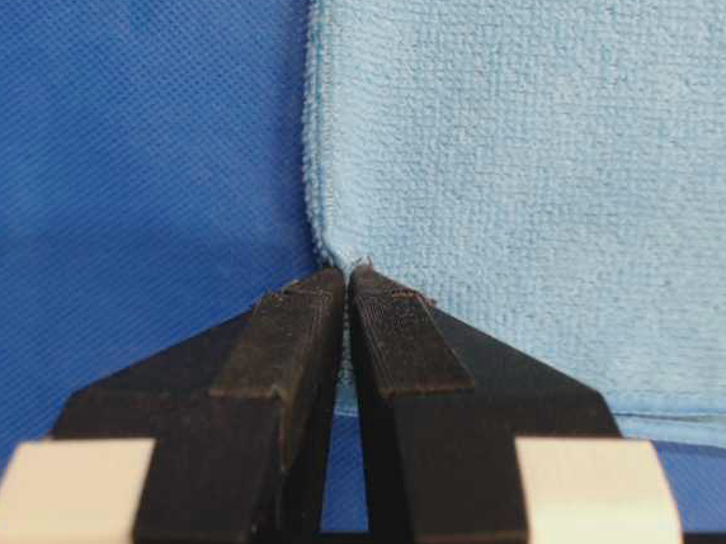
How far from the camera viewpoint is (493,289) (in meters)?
0.17

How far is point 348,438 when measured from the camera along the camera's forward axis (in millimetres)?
169

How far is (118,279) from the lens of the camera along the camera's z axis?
5.87 inches

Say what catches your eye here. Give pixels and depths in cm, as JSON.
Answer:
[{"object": "towel", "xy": [532, 152], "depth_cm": 16.7}]

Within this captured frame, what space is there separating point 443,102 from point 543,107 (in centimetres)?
2.1

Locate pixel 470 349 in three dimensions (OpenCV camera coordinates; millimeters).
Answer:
(13, 9, 99)

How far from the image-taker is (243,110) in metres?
0.15

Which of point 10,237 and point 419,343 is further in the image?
point 10,237

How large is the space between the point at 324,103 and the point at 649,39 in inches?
2.68

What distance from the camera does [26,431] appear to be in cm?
15.0

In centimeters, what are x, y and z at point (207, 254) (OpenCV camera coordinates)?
(-2.9, -0.3, 15.0)

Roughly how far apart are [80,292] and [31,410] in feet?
0.08

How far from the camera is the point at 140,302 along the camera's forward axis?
14.9cm

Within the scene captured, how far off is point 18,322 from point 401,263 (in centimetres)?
7.6

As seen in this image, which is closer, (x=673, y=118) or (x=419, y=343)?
(x=419, y=343)

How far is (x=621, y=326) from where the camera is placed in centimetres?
17.0

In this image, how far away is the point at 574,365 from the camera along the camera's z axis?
0.17 meters
